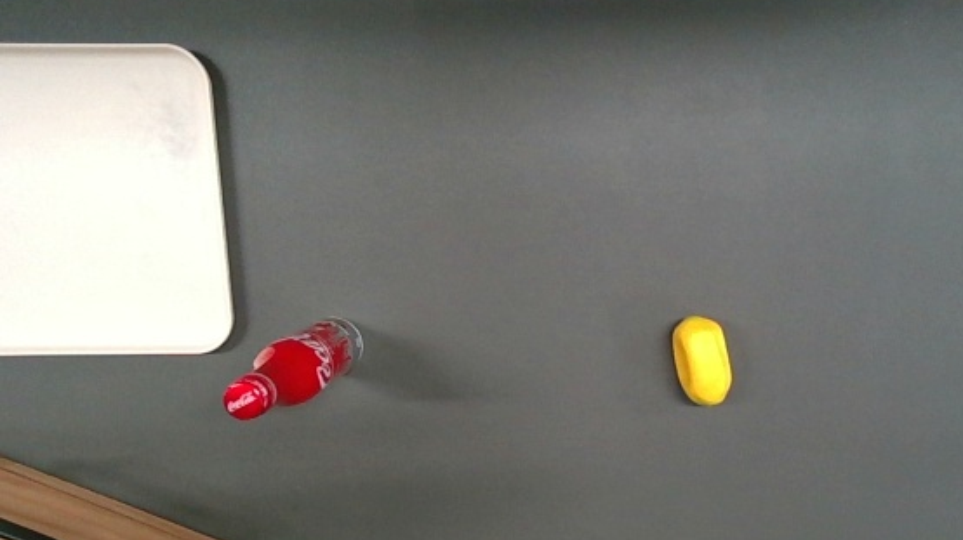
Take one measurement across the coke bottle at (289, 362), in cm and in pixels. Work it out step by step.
Physical size ≈ 5.2 cm
Opposite edges: (279, 339), (306, 401)
Size in pixels = √((306 - 279)² + (401 - 339)²) = 68 px
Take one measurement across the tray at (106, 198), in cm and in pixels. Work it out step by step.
Physical size ≈ 27.1 cm
Opposite edges: (117, 46), (117, 355)
Size in pixels = 355 - 46 = 309 px
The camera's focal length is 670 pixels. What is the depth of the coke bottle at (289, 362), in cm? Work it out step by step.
Distance = focal length × physical size / size in pixels = 670 × 5.2 / 68 = 51.2 cm
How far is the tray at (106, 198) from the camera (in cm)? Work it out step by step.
Distance = focal length × physical size / size in pixels = 670 × 27.1 / 309 = 58.8 cm
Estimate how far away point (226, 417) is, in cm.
62.8
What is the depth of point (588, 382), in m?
0.63
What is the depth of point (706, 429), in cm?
64.2
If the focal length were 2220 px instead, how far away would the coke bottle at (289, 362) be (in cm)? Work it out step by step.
Distance = focal length × physical size / size in pixels = 2220 × 5.2 / 68 = 169.8 cm
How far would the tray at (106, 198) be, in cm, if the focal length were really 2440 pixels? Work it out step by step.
Distance = focal length × physical size / size in pixels = 2440 × 27.1 / 309 = 214.0 cm
